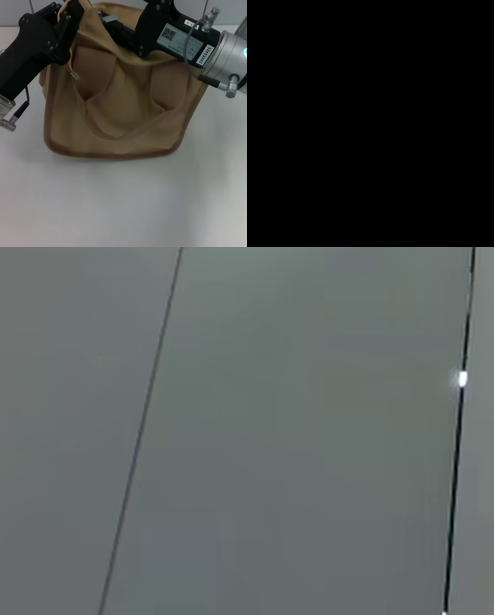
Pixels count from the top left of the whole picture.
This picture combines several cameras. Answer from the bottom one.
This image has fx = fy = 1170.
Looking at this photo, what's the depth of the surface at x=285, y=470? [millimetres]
794 mm
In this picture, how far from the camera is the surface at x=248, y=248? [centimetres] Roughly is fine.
77 cm
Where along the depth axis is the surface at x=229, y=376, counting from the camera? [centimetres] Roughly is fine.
74 cm
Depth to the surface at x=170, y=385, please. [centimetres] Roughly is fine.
69 cm
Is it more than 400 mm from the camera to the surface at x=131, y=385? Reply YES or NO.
YES
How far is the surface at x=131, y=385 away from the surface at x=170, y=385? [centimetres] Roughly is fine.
4 cm
